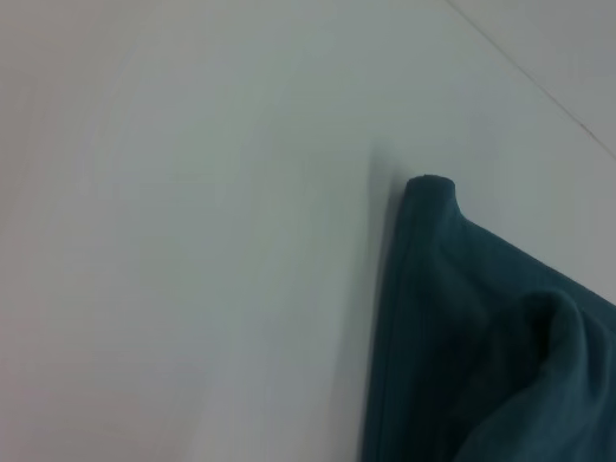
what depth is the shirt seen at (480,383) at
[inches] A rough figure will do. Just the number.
9
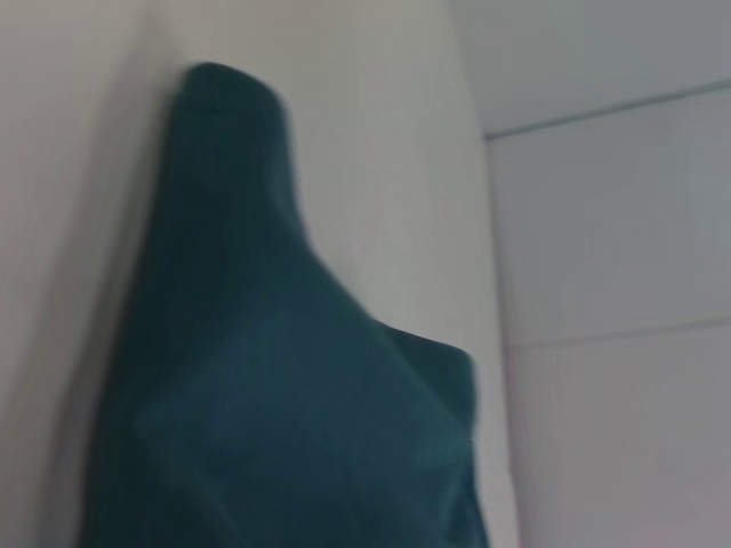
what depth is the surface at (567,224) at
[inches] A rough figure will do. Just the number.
41
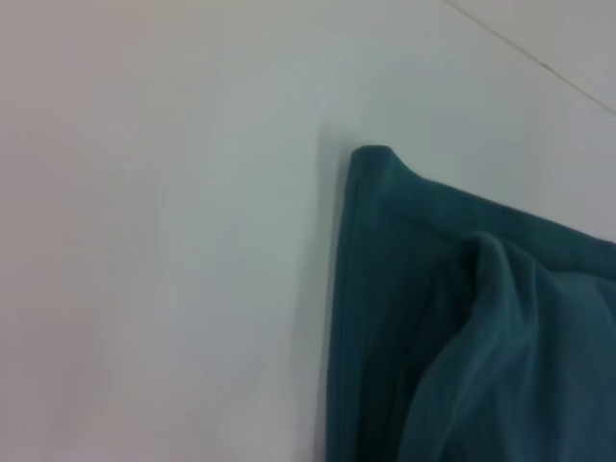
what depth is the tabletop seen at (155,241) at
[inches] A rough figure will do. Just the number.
8
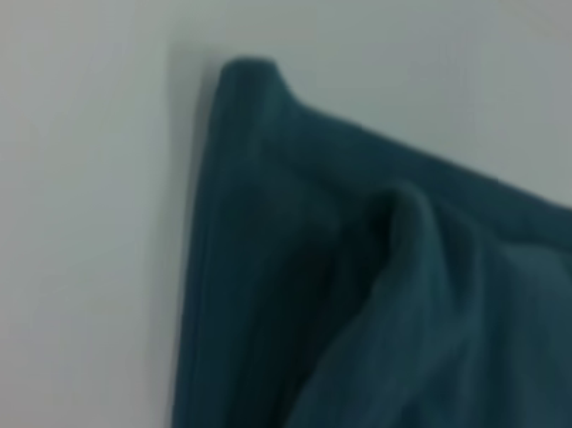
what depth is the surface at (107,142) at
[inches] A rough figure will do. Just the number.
8
